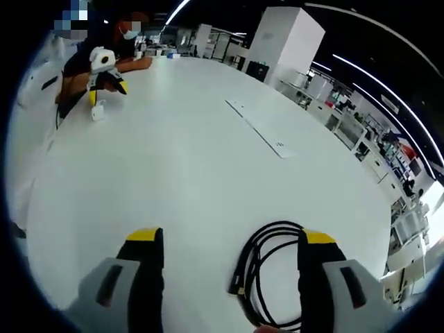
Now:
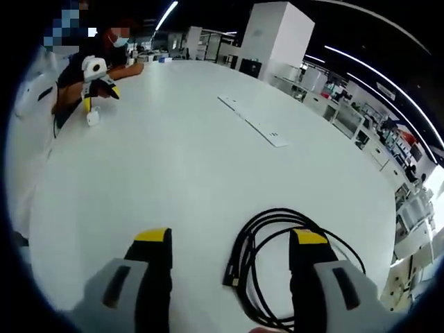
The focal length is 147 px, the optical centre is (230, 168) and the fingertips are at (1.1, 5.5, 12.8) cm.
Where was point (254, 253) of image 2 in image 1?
[259, 264]
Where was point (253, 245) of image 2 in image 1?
[258, 256]
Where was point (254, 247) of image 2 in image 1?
[259, 258]
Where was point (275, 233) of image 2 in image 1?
[279, 245]
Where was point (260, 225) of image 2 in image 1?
[266, 237]
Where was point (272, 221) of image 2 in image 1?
[277, 234]
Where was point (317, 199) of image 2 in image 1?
[319, 213]
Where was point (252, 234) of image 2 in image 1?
[257, 245]
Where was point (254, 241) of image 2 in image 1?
[260, 253]
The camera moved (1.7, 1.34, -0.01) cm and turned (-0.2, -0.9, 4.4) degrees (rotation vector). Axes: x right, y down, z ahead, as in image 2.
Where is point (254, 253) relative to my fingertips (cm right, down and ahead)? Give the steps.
Match in image 1: (259, 264)
Lens distortion: too large to triangulate
Depth by eye ≈ 13.3 cm
Right of the camera ≈ 2.5 cm
Down from the camera ≈ 8.8 cm
From the fingertips = (right, down, depth) − fingertips = (2.5, 8.8, 13.3) − (1.1, 5.5, 12.8) = (1.4, 3.3, 0.5) cm
Would the fingertips close on that exact spot? no
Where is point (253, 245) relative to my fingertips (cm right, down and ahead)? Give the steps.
Match in image 1: (258, 256)
Lens distortion: too large to triangulate
Depth by eye ≈ 14.3 cm
Right of the camera ≈ 2.5 cm
Down from the camera ≈ 8.4 cm
From the fingertips = (right, down, depth) − fingertips = (2.5, 8.4, 14.3) − (1.1, 5.5, 12.8) = (1.4, 2.9, 1.5) cm
Would the fingertips close on that exact spot? no
